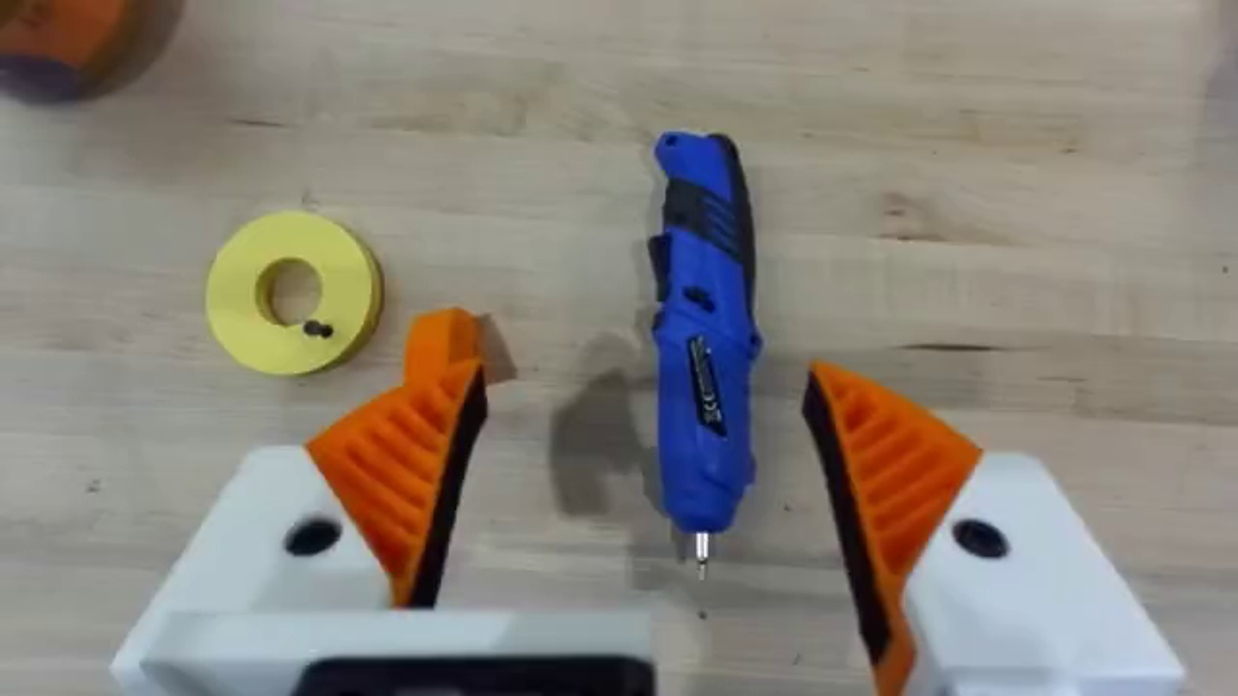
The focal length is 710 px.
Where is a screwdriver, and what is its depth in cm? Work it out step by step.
Pixel: (701, 337)
Edge pixels: (702, 133), (711, 531)
Size in the image = sqrt((711 - 702)**2 + (531 - 133)**2) = 398 px
Real size ~ 20.2 cm
Depth = focal length * real size / size in the image = 710 * 20.2 / 398 = 36.0 cm
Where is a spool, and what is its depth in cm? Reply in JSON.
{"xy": [296, 290], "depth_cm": 39.3}
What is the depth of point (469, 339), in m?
0.341
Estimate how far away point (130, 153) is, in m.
0.404
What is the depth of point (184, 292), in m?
0.396
